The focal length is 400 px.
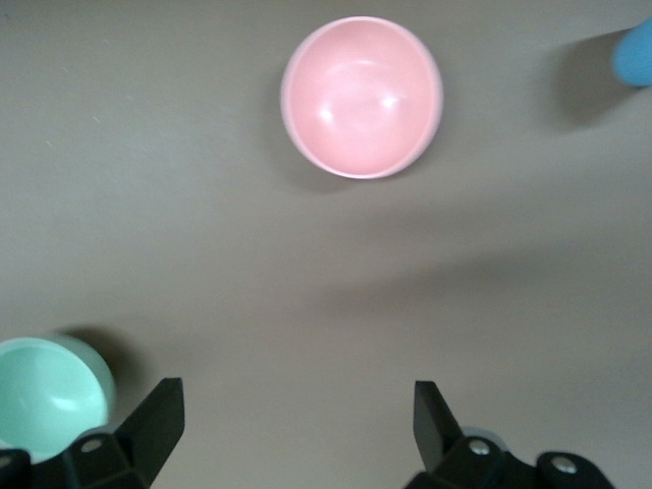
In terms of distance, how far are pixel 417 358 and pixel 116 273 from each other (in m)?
0.347

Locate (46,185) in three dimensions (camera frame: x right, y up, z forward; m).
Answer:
(-0.298, 0.064, 0.412)

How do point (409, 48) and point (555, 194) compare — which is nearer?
point (409, 48)

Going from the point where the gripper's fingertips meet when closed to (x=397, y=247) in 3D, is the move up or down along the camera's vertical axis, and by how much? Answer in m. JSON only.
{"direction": "up", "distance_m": 0.059}

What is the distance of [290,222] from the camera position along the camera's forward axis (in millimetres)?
418

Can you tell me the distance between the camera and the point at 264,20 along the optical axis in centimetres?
38.0

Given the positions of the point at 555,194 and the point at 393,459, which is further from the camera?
the point at 393,459

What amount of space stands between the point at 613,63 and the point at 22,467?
51.7cm

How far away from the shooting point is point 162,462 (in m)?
0.132

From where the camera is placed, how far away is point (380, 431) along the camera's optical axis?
462mm

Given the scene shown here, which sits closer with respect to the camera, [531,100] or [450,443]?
[450,443]

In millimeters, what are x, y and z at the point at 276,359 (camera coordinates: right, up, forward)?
(-59, -128, 447)

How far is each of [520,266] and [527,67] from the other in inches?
7.97

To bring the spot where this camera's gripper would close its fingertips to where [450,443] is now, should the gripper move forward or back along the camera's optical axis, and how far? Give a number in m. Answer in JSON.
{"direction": "back", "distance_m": 0.052}

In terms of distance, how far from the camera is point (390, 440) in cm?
46.5

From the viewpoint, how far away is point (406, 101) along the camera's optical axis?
37.1 cm

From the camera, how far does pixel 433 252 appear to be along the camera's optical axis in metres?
0.422

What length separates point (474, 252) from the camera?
1.384 ft

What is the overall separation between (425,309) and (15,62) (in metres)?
0.490

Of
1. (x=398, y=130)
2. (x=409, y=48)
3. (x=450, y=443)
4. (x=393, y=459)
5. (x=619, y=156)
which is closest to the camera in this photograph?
(x=450, y=443)

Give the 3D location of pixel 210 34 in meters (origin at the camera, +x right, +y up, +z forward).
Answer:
(-0.116, 0.208, 0.383)

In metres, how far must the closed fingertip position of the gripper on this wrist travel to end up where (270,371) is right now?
0.303

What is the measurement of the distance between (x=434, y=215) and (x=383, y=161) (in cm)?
8.7

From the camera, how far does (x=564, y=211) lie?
1.356 ft

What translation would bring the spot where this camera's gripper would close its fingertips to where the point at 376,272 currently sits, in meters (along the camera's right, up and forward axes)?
(0.062, 0.031, 0.263)

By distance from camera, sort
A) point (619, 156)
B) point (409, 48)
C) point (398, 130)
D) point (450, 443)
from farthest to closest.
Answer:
point (619, 156) > point (398, 130) > point (409, 48) > point (450, 443)

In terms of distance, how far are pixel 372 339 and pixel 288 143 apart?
9.10 inches
